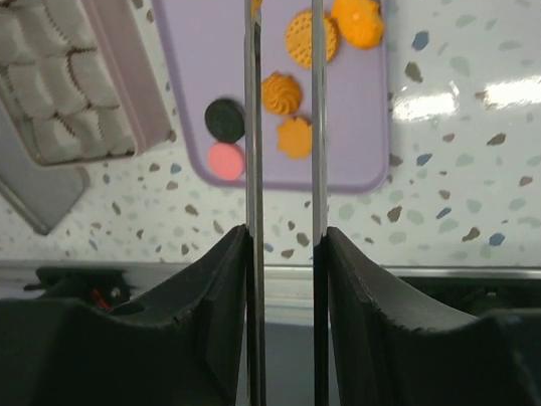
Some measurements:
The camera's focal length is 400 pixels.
(1) Suppose the black cookie near column 225, row 114 were carried across to the other side of the gripper. Would the gripper then be to the left of it, as the camera sees it?
Solution: Yes
(2) Splitting the photo into two halves along a vertical line through the gripper, is the black cookie near column 225, row 114 missing from the left or right part?
Solution: Right
